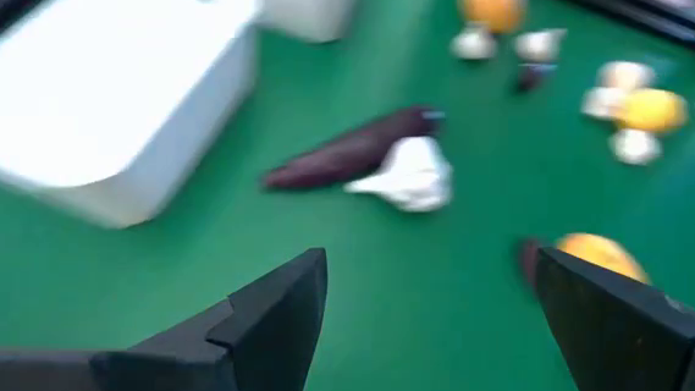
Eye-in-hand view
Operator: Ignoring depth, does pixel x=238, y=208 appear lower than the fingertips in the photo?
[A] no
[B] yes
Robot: A
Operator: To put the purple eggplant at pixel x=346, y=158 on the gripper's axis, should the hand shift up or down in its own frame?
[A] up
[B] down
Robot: B
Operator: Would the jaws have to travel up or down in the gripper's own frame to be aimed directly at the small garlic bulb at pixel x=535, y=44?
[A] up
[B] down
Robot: A
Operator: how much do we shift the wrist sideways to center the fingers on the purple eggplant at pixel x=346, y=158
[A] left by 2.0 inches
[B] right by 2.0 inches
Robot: A
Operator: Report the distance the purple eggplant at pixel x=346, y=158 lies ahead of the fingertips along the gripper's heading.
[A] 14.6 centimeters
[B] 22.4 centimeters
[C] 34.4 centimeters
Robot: B
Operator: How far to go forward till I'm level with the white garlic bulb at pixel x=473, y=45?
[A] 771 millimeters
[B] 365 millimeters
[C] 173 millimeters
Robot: B
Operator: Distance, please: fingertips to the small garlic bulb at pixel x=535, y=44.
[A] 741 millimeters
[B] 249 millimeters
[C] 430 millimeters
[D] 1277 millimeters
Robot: C
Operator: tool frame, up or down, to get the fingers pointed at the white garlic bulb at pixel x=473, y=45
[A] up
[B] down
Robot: A
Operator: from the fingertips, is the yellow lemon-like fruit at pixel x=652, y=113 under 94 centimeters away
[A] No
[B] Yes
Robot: B
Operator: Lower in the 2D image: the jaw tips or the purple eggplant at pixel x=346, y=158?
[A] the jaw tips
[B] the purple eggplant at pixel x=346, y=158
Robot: A
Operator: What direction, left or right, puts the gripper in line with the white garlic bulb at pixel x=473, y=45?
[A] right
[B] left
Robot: A
